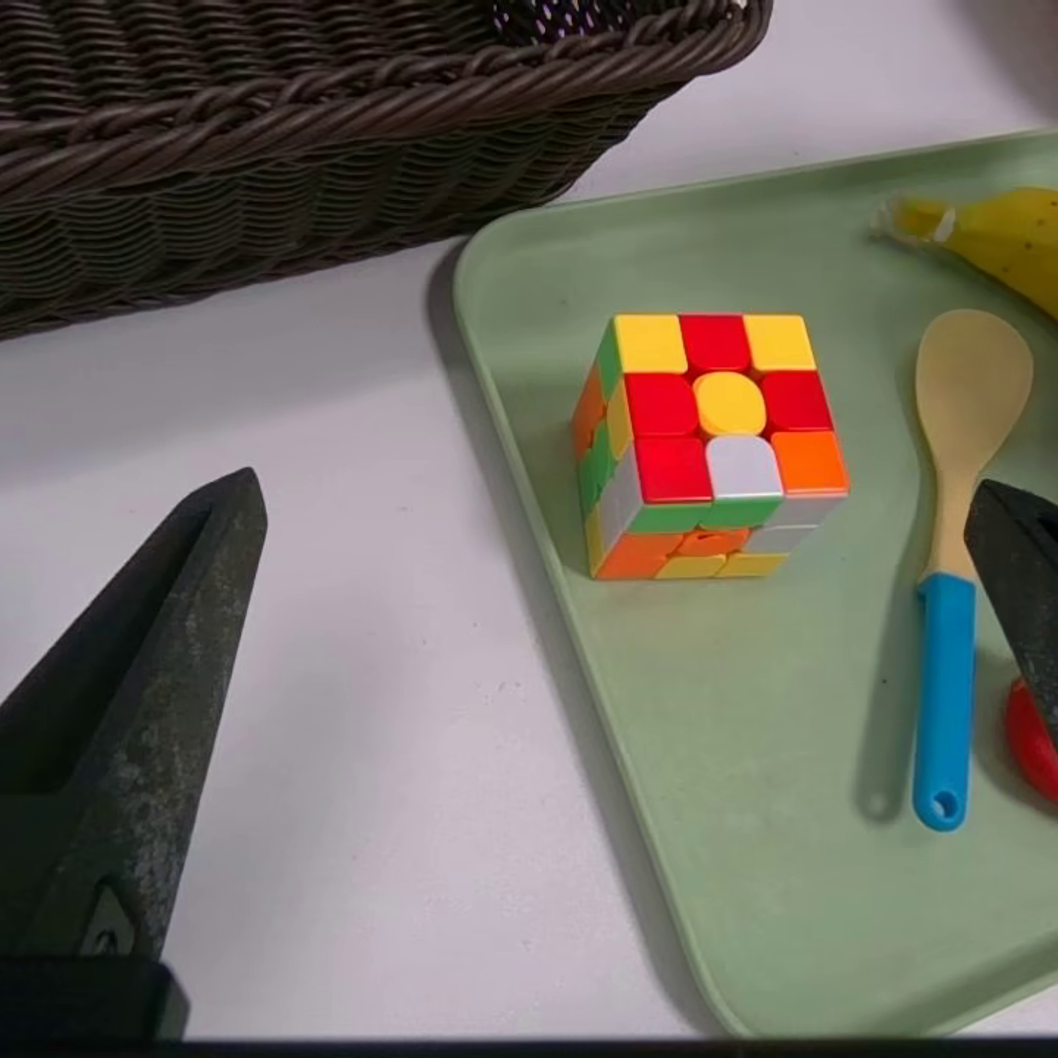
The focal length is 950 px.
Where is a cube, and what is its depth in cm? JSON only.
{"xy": [707, 445], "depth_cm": 23.7}
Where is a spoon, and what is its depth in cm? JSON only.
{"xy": [974, 354], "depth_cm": 32.3}
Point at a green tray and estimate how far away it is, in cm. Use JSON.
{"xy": [870, 927], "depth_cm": 25.2}
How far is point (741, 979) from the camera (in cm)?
24.2
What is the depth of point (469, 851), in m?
0.245
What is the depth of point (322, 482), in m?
0.280
